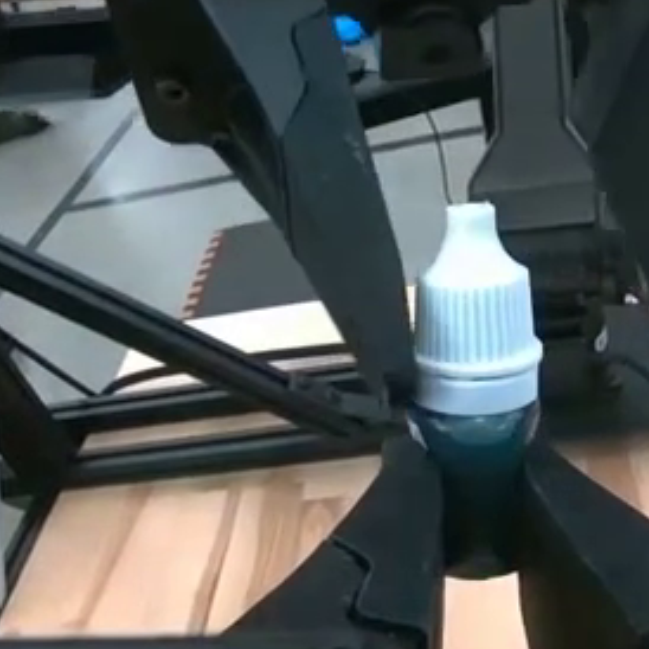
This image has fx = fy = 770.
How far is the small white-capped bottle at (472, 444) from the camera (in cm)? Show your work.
Actual span: about 4.9 cm
Endpoints: (466, 576), (485, 205)
Apparent span = sqrt((485 - 466)^2 + (576 - 205)^2) = 371 px
Depth = focal length * actual span / apparent span = 770 * 4.9 / 371 = 10.2 cm
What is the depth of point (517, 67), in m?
0.39
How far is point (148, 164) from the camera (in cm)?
331.0
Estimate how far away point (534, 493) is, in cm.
8.7
